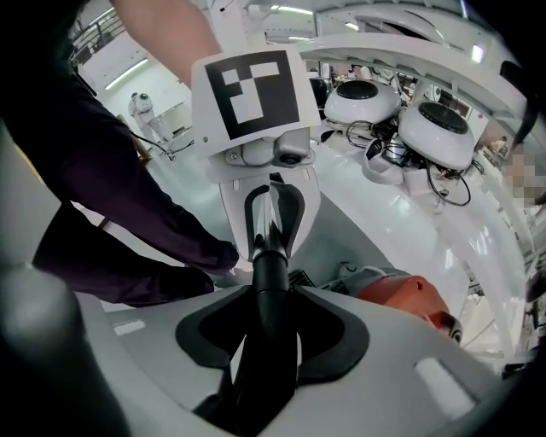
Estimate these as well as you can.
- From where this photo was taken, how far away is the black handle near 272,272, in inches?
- 4.4 inches.
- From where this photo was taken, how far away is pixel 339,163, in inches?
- 41.9 inches.
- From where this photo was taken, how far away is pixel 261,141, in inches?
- 3.7 inches.
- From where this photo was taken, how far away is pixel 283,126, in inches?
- 2.9 inches.
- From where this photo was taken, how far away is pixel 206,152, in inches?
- 2.8 inches.
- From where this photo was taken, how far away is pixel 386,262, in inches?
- 18.8 inches.
